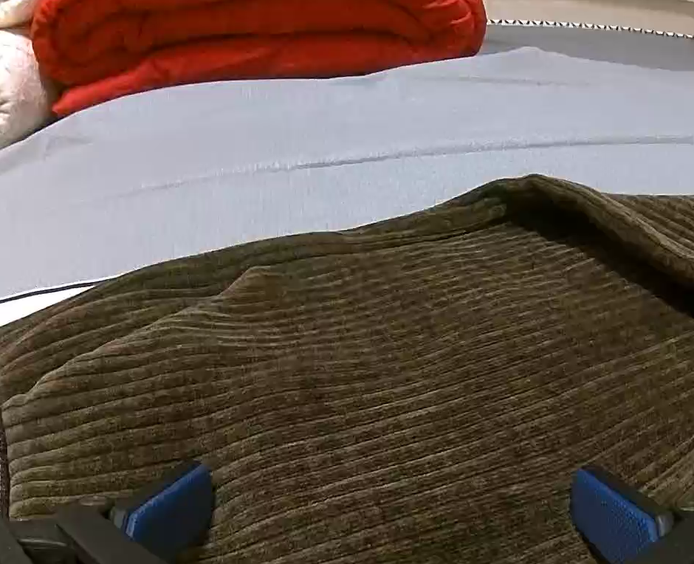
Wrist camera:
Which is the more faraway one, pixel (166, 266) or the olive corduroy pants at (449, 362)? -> pixel (166, 266)
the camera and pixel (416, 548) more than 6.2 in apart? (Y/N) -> N.
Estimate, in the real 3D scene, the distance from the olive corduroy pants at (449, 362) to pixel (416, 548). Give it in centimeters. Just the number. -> 6.5
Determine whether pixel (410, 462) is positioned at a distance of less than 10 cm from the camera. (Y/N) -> N.
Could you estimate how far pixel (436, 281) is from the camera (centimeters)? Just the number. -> 21.3
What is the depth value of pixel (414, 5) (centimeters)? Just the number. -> 56.4
